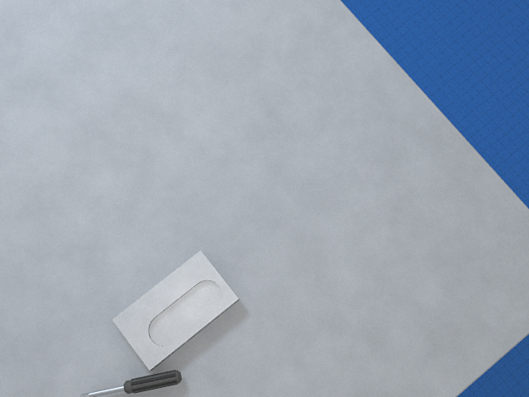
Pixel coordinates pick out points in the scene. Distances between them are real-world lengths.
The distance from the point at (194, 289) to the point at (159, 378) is 0.114 metres.
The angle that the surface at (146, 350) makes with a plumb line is 90 deg.
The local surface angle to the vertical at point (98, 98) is 90 deg.
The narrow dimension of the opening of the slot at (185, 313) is 0.039 metres.
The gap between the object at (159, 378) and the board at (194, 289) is 0.005 metres.
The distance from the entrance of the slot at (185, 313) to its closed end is 0.005 metres.
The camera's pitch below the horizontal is 78 deg.
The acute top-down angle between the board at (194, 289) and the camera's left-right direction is 39 deg.
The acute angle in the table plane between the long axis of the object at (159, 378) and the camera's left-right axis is 11 deg.
